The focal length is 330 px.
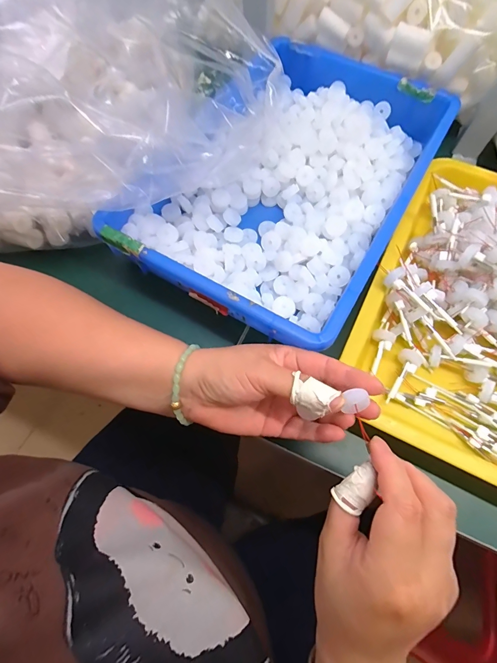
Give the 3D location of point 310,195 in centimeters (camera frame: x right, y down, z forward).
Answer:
(6.9, -15.2, 37.5)

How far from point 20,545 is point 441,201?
48.2 cm

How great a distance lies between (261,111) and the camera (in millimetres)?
365

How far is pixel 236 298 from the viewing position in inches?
10.91

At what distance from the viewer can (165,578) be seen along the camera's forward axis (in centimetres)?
23.6

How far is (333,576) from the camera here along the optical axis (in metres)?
0.202

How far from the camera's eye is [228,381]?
0.771 feet

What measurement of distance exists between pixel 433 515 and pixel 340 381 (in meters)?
0.093

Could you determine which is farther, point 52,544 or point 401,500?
point 52,544

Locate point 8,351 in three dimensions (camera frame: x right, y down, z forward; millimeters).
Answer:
(-182, 15, 253)

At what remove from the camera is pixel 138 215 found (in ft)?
1.108

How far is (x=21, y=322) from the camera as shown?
25.1 cm

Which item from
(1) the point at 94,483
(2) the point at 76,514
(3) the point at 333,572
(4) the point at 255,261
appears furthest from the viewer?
(4) the point at 255,261

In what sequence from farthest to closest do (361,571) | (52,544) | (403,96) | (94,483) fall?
(403,96) → (94,483) → (52,544) → (361,571)

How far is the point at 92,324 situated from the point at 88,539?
0.157 metres

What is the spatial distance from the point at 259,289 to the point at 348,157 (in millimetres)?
180

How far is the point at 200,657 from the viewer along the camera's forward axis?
216 millimetres

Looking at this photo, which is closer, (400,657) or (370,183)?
(400,657)

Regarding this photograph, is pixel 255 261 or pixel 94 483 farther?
pixel 255 261

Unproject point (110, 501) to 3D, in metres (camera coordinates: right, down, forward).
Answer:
(-0.114, 0.141, 0.276)

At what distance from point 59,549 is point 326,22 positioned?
592 millimetres

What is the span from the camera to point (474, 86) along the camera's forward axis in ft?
1.277

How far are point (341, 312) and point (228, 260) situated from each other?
12.7 centimetres
